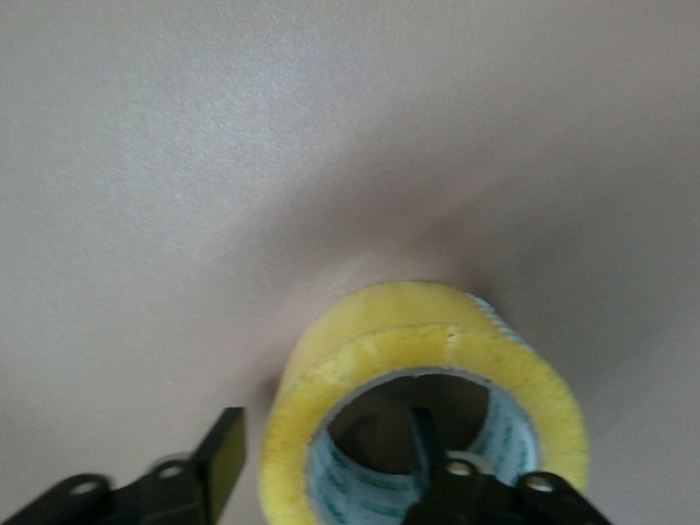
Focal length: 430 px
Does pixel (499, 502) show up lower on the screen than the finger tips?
Yes

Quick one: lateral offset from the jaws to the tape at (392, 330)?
Right by 2.1 centimetres

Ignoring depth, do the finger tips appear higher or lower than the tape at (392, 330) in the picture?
Lower

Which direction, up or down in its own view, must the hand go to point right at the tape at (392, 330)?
Up

